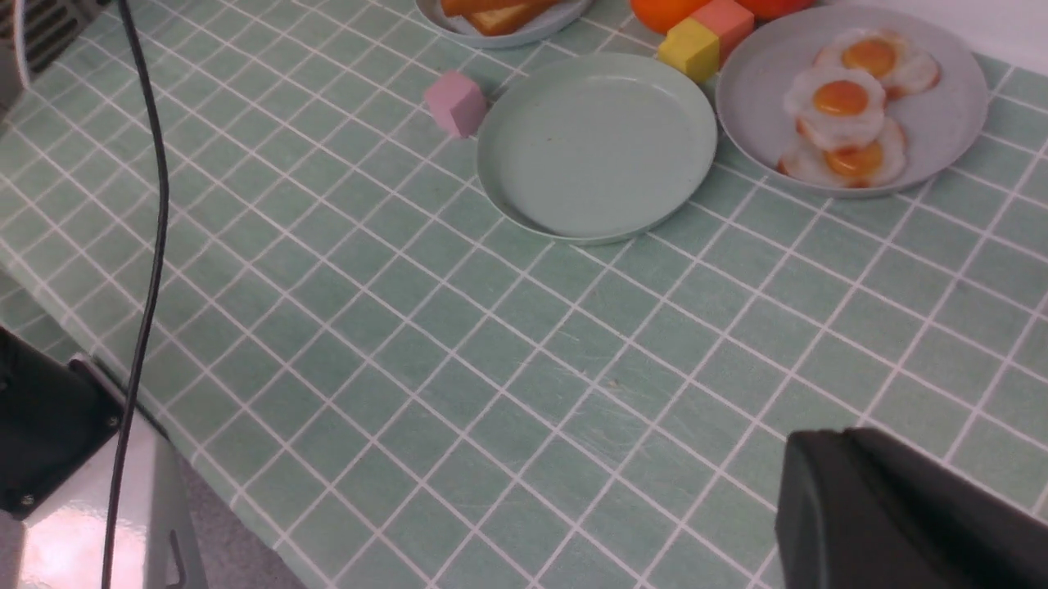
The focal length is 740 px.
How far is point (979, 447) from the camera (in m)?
0.425
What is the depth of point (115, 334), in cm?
59.0
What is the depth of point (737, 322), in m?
0.494
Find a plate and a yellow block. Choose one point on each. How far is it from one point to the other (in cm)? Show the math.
Plate: at (598, 132), depth ≈ 59.4 cm
Yellow block: at (689, 50), depth ≈ 57.8 cm
Gap across the image ≈ 9.1 cm
Depth gap = 59.4 − 57.8 = 1.6 cm
Total distance = √(gap across the image² + depth gap²) = √(9.1² + 1.6²) = 9.2 cm
